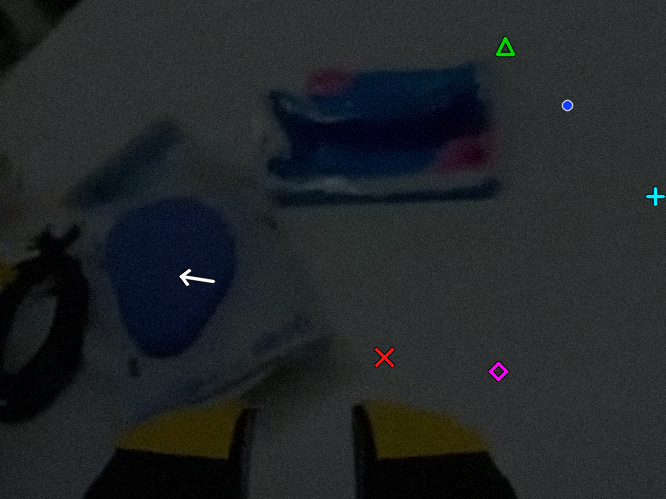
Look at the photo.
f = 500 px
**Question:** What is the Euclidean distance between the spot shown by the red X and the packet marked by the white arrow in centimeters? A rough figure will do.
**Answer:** 11 centimetres

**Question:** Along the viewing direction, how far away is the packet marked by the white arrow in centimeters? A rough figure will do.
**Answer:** 25 centimetres

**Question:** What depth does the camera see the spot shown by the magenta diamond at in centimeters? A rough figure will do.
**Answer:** 18 centimetres

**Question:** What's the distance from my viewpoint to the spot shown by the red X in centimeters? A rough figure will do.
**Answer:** 20 centimetres

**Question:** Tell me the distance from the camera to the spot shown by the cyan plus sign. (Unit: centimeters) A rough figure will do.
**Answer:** 20 centimetres

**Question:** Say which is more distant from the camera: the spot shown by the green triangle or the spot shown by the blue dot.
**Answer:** The spot shown by the green triangle

